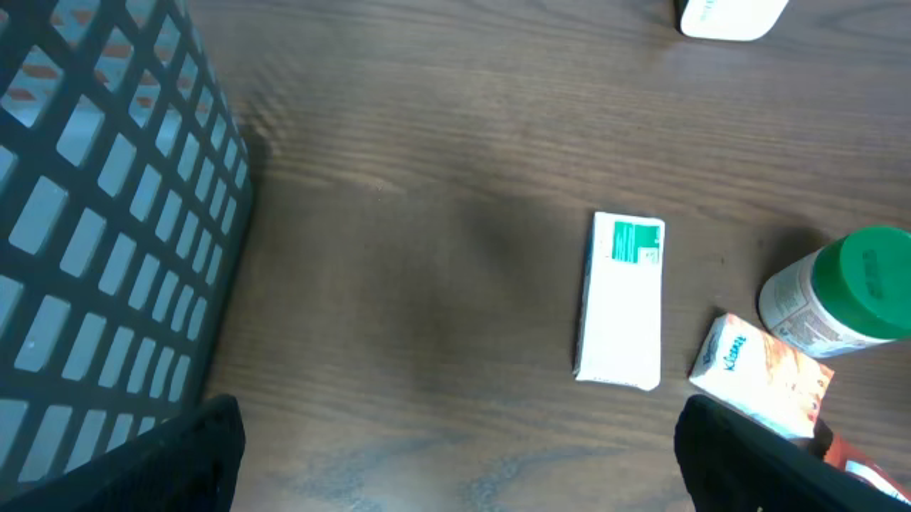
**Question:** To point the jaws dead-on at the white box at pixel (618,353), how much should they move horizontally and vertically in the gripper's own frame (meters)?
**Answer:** right 0.105 m and down 0.118 m

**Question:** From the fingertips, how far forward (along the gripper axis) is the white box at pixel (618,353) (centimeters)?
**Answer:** 17.3 cm

